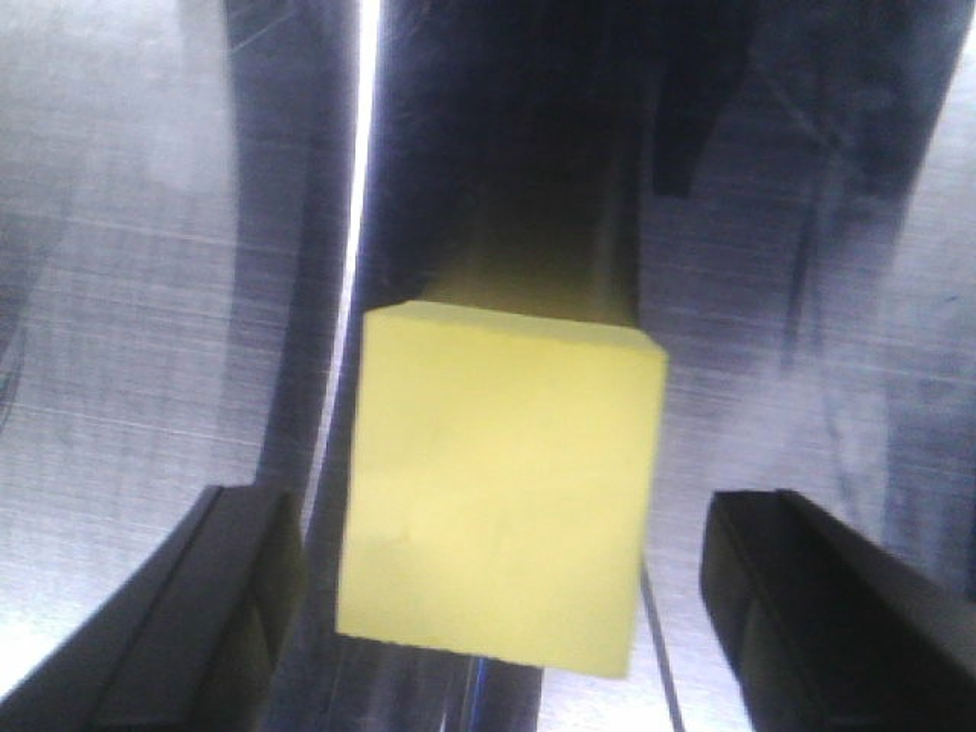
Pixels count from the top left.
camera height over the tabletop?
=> 196 mm
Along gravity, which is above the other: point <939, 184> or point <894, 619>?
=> Point <894, 619>
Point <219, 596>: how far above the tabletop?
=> 121 mm
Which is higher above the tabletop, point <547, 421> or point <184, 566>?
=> Point <184, 566>
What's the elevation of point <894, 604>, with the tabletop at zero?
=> 118 mm
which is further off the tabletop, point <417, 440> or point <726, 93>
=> Point <417, 440>
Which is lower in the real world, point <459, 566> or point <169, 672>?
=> Point <459, 566>
